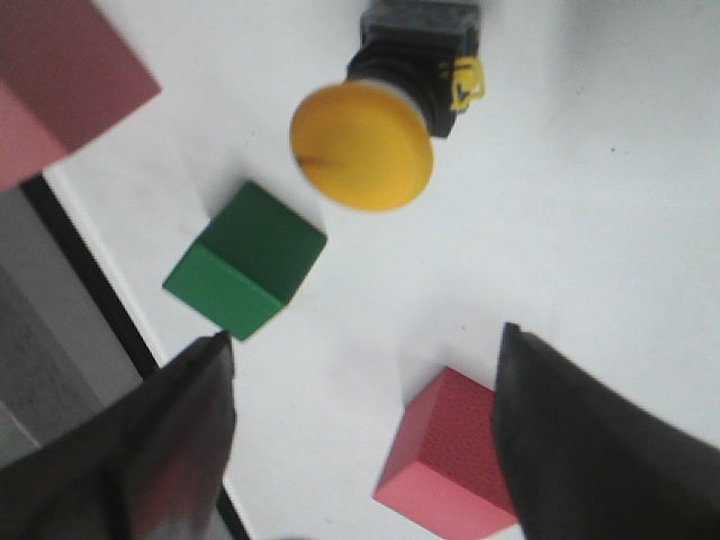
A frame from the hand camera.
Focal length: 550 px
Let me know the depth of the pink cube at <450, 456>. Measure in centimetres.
25.9 cm

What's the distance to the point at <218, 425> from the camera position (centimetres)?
10.7 cm

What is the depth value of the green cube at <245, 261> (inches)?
9.0 in

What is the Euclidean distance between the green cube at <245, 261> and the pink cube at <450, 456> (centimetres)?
13.1 cm

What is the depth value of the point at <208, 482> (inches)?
4.0 in

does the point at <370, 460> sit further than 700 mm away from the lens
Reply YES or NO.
NO

